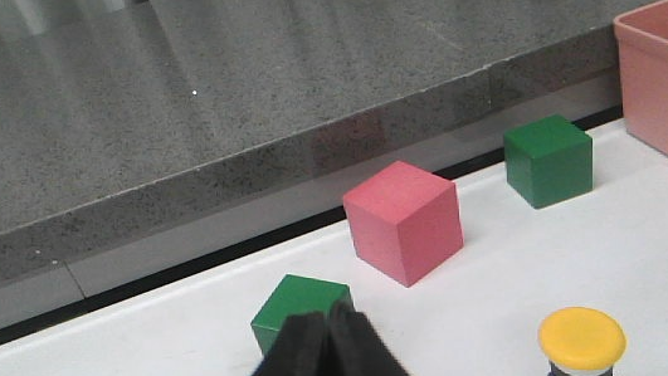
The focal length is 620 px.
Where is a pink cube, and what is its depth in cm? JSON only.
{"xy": [403, 213], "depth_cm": 43.0}
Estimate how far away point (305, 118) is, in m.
0.499
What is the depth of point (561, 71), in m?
0.519
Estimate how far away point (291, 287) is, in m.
0.409
